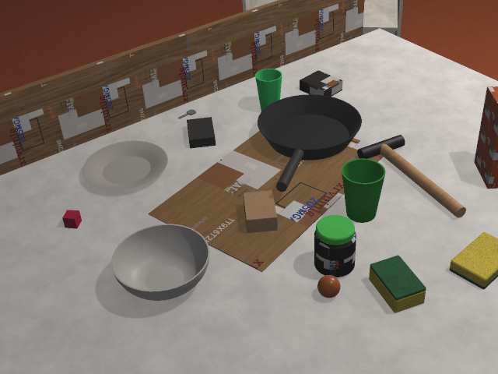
Work out whether the surface at column 293, row 125 or the box at column 260, row 211 is the more distant one. -> the surface at column 293, row 125
How far off is the ball at column 328, row 286 from whoever took this picture in centimetres? Roughly is fine. Say it as you would aloud. -> one hundred eighteen centimetres
Okay, how far behind the sponge at column 397, row 284 does the surface at column 482, row 163 sit in centimetres? Roughly is fine. Say it as you would aloud. -> twenty-seven centimetres
depth of the bowl at column 161, row 261
Report lengths in centimetres. Roughly is fine. Say it as you would aloud. -> one hundred thirty centimetres
